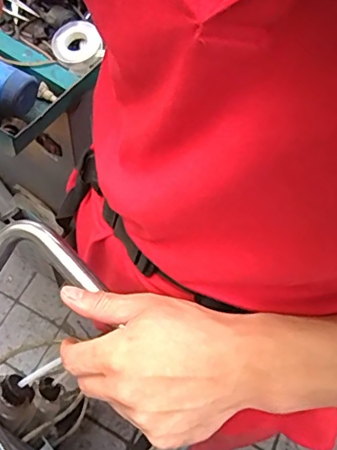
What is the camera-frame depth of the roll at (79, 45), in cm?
76.6
